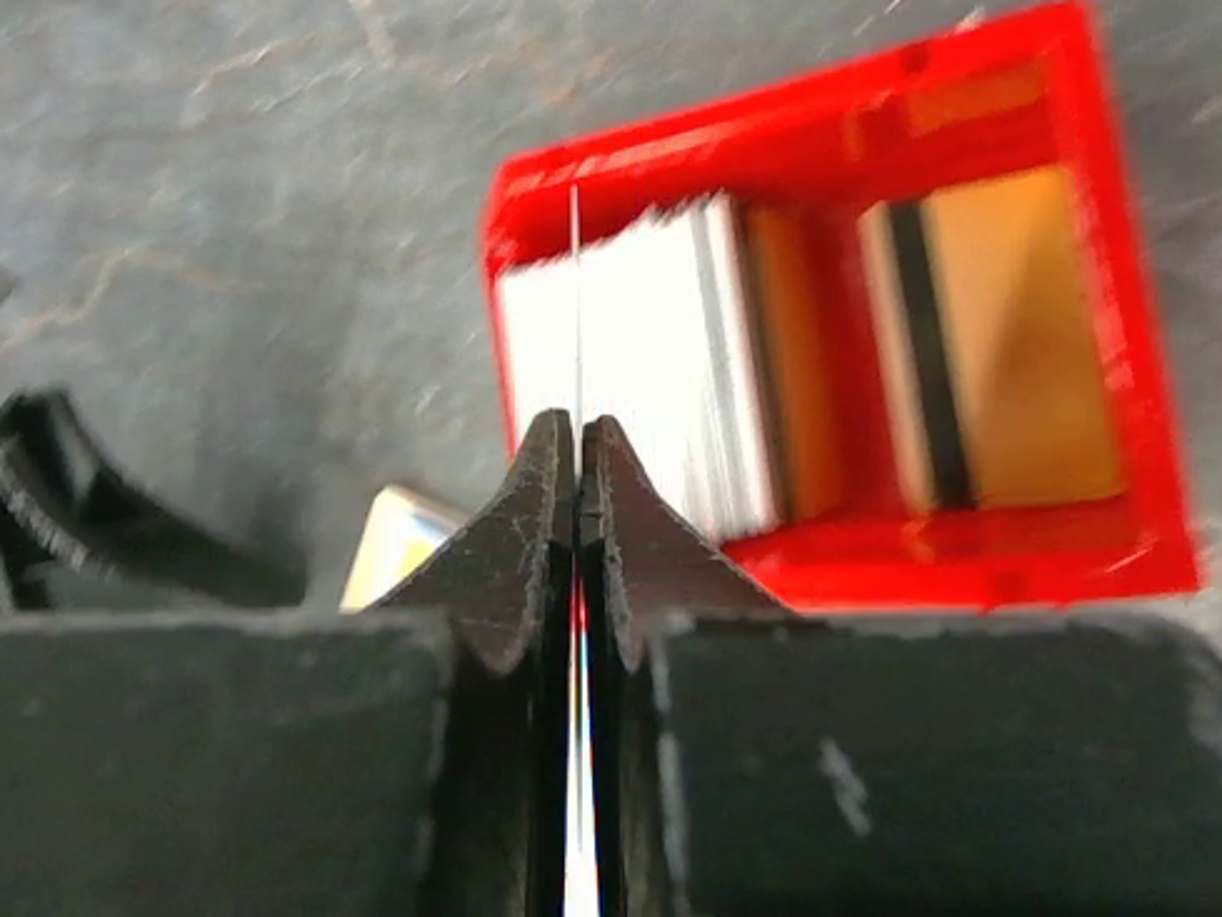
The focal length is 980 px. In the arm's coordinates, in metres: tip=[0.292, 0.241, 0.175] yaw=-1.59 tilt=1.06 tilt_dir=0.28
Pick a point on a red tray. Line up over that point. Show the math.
Red tray: at (830, 143)
Going straight down, the gripper lands at: (781, 427)
Offset right in the picture ≈ 0.019 m
Offset up in the picture ≈ 0.068 m
Picture right, in the arm's axes = (cos(yaw), sin(yaw)) = (cos(-1.59), sin(-1.59)) = (-0.019, -1.000)
Picture up, in the arm's axes = (-sin(yaw), cos(yaw)) = (1.000, -0.019)
Move = offset right × picture right + offset up × picture up = 0.019 × (-0.019, -1.000) + 0.068 × (1.000, -0.019) = (0.068, -0.020) m
Goal = tip + move = (0.292, 0.241) + (0.068, -0.020) = (0.360, 0.221) m
Length of the move = √(0.068² + (-0.020)²) = 0.071 m
Lined up to begin with (within 0.02 m)? 0.071 ≥ 0.02, so no
